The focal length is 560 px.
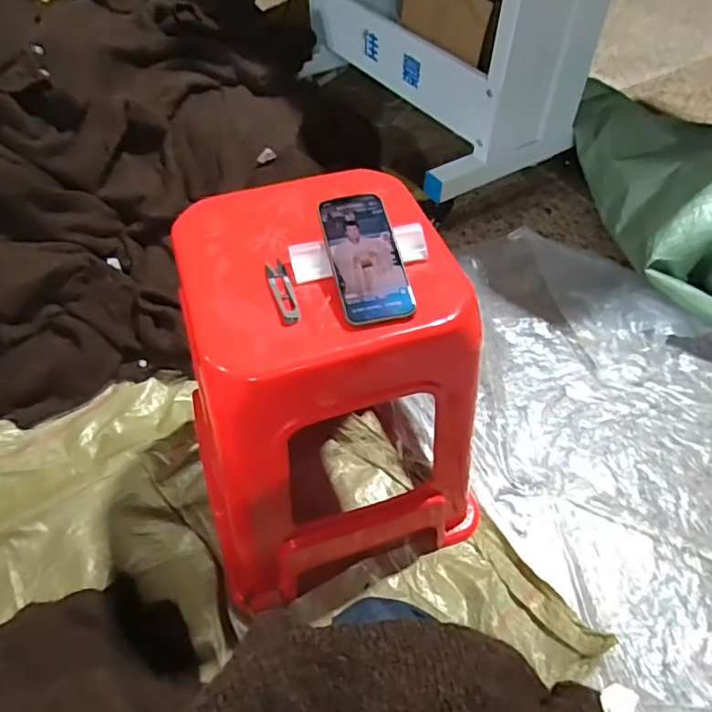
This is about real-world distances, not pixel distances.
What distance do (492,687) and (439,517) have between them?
46.3 centimetres

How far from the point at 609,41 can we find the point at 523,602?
2162mm

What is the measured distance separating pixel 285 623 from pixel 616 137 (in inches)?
55.84

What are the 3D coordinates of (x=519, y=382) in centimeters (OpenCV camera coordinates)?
(34.2, 5.6, 116.1)

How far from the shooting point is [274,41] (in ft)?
5.485

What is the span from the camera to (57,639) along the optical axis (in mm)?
752

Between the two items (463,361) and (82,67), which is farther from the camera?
(82,67)

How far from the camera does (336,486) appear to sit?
3.204 ft

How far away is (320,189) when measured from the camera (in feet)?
2.396

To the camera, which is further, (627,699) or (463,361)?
(463,361)

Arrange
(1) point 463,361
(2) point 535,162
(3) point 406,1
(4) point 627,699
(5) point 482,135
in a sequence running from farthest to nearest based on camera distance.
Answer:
(3) point 406,1, (2) point 535,162, (5) point 482,135, (1) point 463,361, (4) point 627,699

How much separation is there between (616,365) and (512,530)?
1.494ft

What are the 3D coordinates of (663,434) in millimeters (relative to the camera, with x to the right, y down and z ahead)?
(600, 154, 1086)

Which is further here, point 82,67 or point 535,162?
point 535,162

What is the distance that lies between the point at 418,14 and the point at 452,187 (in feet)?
2.117

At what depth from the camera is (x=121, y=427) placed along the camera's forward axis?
106.9cm

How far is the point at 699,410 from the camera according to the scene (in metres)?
1.129

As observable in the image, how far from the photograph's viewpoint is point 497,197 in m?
1.619

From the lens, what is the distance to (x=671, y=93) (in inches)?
78.36

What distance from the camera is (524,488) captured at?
3.280 ft

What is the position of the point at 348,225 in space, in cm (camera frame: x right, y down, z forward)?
(-0.9, -14.5, 61.7)

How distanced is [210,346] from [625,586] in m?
0.778

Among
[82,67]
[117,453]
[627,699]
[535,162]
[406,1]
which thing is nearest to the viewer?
[627,699]
